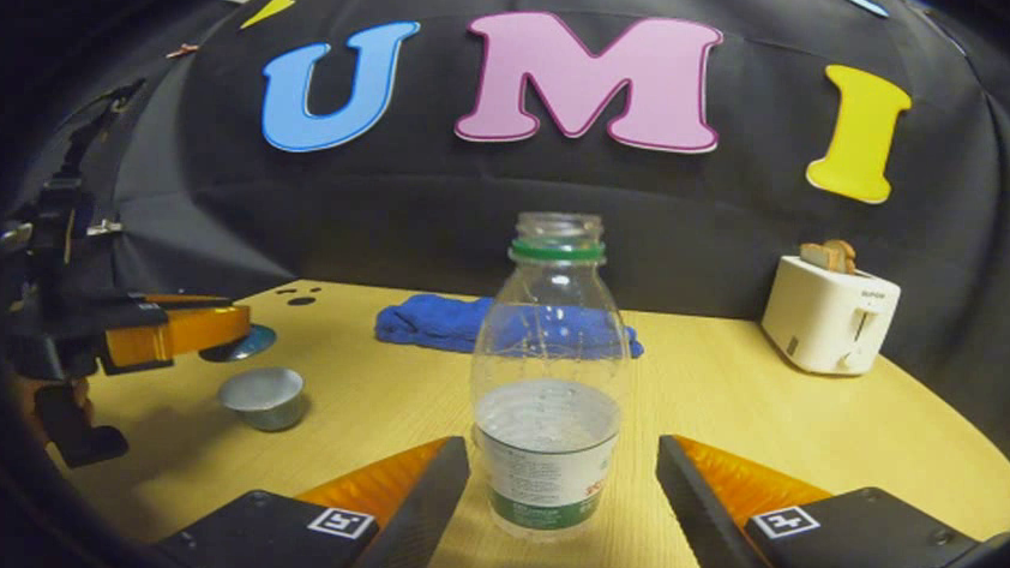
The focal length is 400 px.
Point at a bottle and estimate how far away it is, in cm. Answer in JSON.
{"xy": [553, 346], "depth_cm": 15.3}
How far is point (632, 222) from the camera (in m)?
0.630
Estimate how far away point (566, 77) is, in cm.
50.7
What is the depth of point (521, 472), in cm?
17.2
